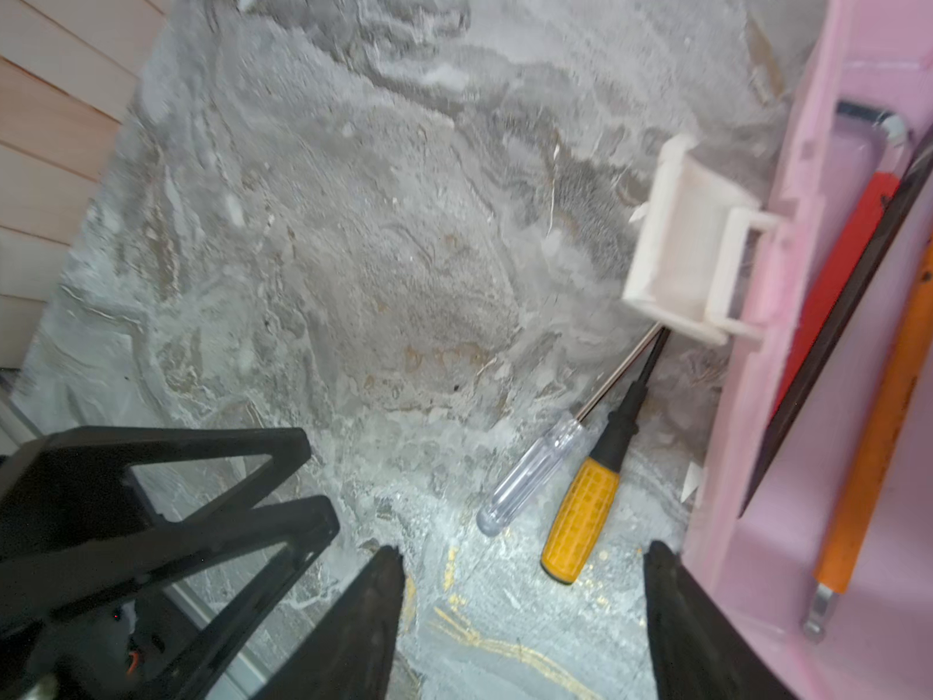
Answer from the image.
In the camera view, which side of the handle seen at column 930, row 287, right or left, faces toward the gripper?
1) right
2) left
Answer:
2
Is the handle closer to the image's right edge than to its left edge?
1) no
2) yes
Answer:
2
